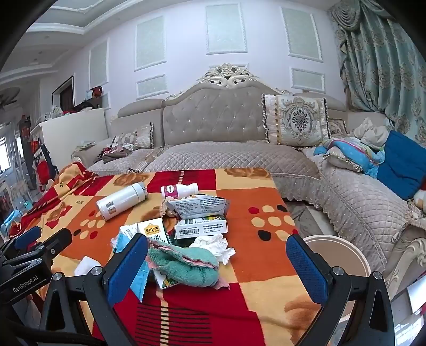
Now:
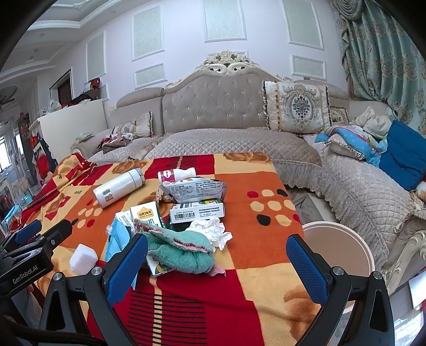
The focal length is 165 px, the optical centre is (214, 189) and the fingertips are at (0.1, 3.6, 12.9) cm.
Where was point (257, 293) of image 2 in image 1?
[260, 304]
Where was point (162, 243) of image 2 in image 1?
[171, 259]
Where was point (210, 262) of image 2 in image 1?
[216, 277]
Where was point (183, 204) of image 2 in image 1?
[187, 220]
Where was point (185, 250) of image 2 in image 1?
[193, 266]
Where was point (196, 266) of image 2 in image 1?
[203, 280]
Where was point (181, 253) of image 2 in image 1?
[188, 269]
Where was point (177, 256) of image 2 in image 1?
[185, 271]
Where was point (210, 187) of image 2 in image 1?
[213, 204]
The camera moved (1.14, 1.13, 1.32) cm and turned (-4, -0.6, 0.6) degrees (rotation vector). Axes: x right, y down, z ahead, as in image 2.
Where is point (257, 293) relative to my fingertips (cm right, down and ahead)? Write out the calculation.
In image 1: (260, 304)
Lens distortion: too large to triangulate
Depth by eye ≈ 19.2 cm
Right of the camera ≈ 6.1 cm
Down from the camera ≈ 14.7 cm
From the fingertips = (right, down, depth) − fingertips = (6.1, 14.7, 19.2) − (0.1, 3.6, 12.9) = (6.0, 11.1, 6.3) cm
Would closing now pinch that exact spot? no
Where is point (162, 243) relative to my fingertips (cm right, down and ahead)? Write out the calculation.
In image 1: (171, 259)
Lens distortion: small
With the camera's turn undone = (171, 259) rotated by (4, 0.6, -0.6) degrees = (175, 246)
Disparity in x = 175 − 162 = 13 px
Pixels from centre = 175 − 214 = -39 px
Depth = (focal length × move right − pixels from centre × move ahead) / disparity = (165 × 1.14 − (-39) × 1.32) / 13 = (188.1 − (-51.48)) / 13 = 239.58 / 13 = 18.4 cm
Right of the camera ≈ -6.3 cm
Down from the camera ≈ 6.6 cm
From the fingertips = (right, down, depth) − fingertips = (-6.3, 6.6, 18.4) − (0.1, 3.6, 12.9) = (-6.4, 3.0, 5.5) cm
Would closing now pinch that exact spot? no
